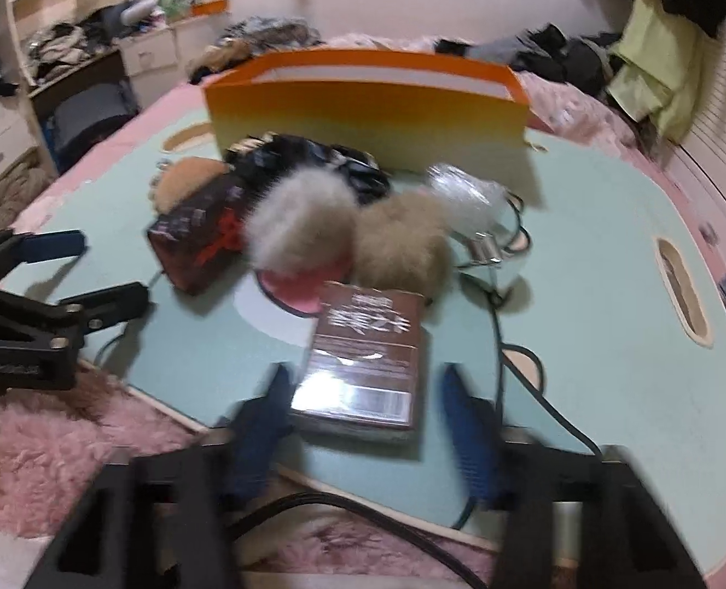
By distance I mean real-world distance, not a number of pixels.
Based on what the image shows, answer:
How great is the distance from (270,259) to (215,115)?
0.150 metres

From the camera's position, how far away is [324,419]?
0.100 metres

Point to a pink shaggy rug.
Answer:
(64, 444)

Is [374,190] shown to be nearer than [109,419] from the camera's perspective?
No

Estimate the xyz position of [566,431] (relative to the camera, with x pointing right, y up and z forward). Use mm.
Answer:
(80, -55, 108)

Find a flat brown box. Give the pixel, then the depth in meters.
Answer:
[366,357], 0.116 meters

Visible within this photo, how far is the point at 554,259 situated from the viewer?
175mm

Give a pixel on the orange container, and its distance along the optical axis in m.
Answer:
(366, 121), 0.206 m

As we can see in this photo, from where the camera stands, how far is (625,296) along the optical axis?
15.9cm

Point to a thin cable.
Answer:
(495, 323)

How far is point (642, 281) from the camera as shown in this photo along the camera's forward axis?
0.169 metres

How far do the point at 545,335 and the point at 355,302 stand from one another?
0.294 feet

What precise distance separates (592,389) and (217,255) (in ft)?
0.612

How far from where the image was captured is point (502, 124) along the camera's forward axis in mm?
187

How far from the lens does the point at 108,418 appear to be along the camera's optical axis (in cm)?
9.6

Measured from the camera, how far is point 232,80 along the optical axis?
0.228 metres

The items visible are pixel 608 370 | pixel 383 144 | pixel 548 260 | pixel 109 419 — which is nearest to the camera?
pixel 109 419

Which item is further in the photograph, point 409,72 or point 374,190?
point 409,72

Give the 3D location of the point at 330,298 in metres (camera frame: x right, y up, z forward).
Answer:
(-0.013, -0.001, 0.131)

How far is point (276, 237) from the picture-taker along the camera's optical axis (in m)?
0.145

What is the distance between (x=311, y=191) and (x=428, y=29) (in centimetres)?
129.5
